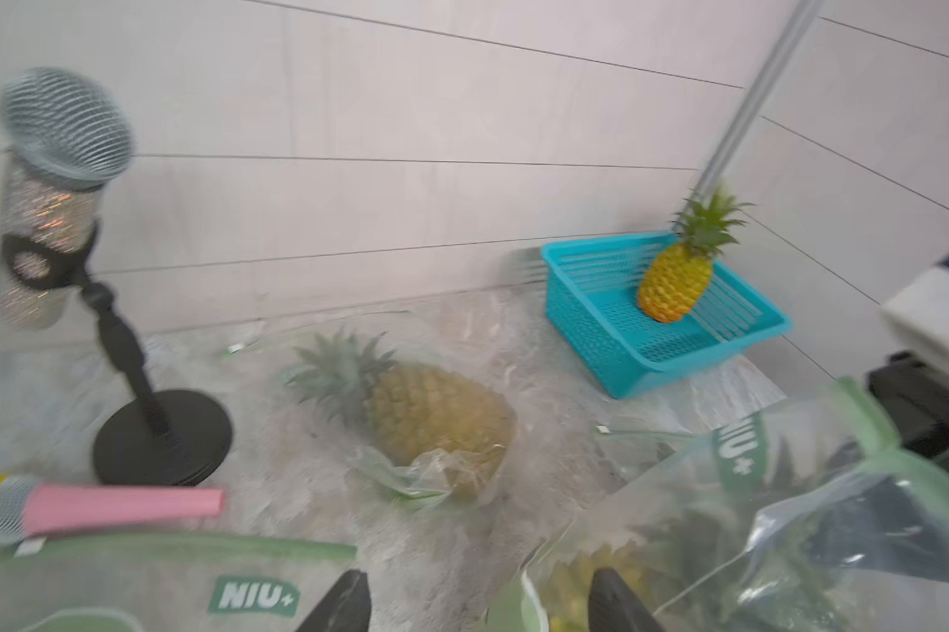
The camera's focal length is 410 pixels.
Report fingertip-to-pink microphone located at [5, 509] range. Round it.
Something like 42 centimeters.
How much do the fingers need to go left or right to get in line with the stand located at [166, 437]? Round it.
Best guess: 30 centimeters to the left.
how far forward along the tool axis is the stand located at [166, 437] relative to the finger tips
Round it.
25 centimeters in the pointing direction.
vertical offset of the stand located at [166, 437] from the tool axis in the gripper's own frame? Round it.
The gripper should go 16 centimeters down.
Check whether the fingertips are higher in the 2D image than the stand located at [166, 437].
No.
